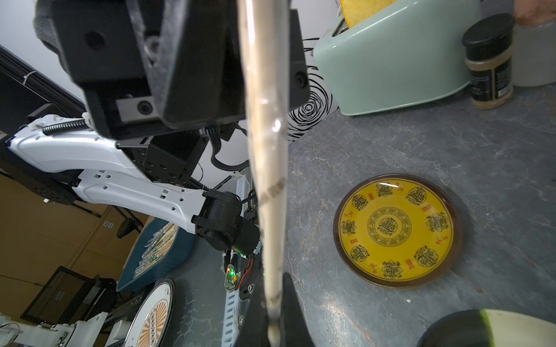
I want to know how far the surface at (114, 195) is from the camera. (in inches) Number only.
11.8

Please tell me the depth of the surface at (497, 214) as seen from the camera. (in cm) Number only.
21.0

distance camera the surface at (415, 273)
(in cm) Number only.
22.3

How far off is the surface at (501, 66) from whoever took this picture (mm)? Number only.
230

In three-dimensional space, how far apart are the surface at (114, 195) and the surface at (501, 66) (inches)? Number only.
21.4

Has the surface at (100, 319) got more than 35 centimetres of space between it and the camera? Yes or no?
yes

